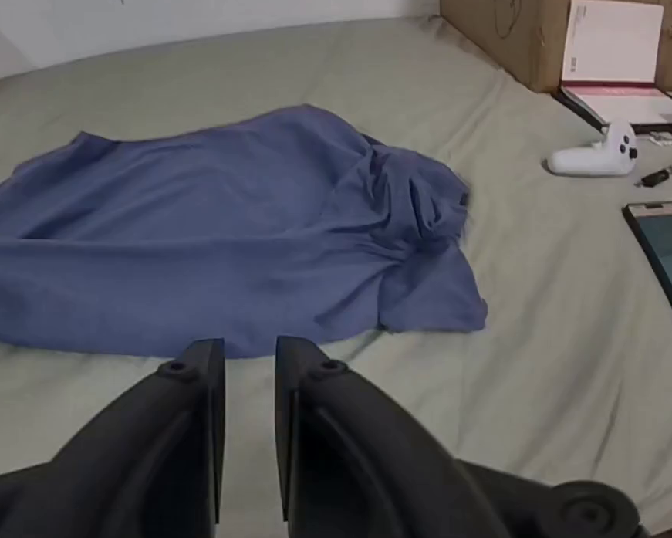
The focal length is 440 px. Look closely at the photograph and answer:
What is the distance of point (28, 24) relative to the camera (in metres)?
0.95

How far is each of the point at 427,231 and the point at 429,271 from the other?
1.70 inches

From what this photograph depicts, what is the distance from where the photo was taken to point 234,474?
0.821 ft

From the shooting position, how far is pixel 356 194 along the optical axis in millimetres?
428

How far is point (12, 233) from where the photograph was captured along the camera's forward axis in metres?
0.41

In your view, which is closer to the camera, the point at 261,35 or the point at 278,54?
the point at 278,54

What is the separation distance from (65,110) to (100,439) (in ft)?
2.88

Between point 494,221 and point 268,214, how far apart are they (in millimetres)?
224

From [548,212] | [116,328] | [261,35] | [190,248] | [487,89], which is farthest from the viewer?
[261,35]

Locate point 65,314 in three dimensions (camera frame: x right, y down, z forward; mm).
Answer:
(-223, 49, 325)

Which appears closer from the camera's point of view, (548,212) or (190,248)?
(190,248)

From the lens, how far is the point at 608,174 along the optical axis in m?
0.46

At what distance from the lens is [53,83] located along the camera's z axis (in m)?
0.88

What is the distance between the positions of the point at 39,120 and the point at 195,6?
583 mm

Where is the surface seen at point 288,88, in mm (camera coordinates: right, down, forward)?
(-75, -306, 700)

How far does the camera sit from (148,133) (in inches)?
23.50

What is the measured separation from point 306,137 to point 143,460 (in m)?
0.47

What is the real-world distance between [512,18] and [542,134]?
29.3 centimetres

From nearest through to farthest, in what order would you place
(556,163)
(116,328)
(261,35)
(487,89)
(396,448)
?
(396,448) → (116,328) → (556,163) → (487,89) → (261,35)

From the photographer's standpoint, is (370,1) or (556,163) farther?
(370,1)

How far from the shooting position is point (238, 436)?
0.27 meters

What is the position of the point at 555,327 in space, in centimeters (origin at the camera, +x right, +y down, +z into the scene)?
(17.1, 5.2, 32.3)

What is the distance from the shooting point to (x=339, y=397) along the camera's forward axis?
8.9 cm
